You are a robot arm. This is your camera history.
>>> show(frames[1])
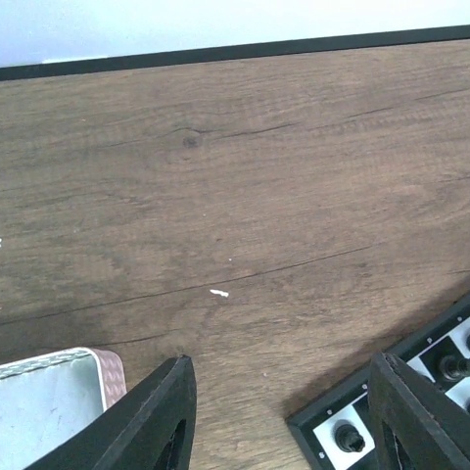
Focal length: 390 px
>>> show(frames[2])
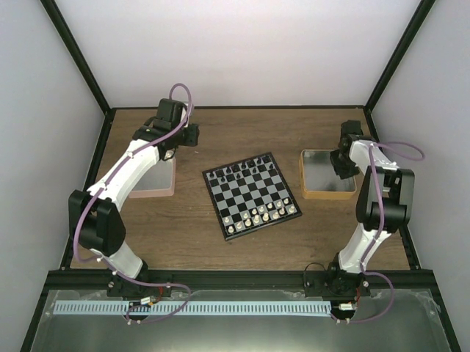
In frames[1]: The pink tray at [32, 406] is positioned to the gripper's left.
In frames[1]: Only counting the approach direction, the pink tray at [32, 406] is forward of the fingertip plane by twelve centimetres.
